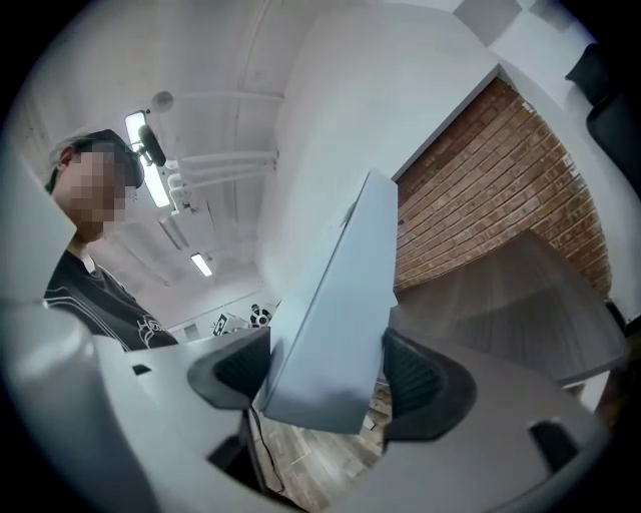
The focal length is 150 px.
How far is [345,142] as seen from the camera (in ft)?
3.143

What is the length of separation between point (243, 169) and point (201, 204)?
820mm

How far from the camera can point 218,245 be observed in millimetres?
3031

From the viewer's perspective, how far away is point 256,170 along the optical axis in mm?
1764

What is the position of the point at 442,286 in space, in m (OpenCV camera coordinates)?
(0.664, 0.168, 0.700)

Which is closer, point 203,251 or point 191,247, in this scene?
point 191,247

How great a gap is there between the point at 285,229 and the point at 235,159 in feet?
3.733

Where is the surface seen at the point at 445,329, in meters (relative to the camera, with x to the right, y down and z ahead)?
(0.405, 0.242, 0.387)

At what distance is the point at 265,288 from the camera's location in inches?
170.48

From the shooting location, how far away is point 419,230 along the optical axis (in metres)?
0.908

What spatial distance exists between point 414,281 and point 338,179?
0.993m

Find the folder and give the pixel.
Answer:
(341, 300)

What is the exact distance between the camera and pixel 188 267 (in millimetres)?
2999

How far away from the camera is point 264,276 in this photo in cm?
410.0

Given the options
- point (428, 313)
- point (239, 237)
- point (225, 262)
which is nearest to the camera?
point (428, 313)

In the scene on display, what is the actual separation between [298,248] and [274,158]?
126.6cm

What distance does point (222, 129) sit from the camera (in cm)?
127.3

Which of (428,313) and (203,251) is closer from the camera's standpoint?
(428,313)
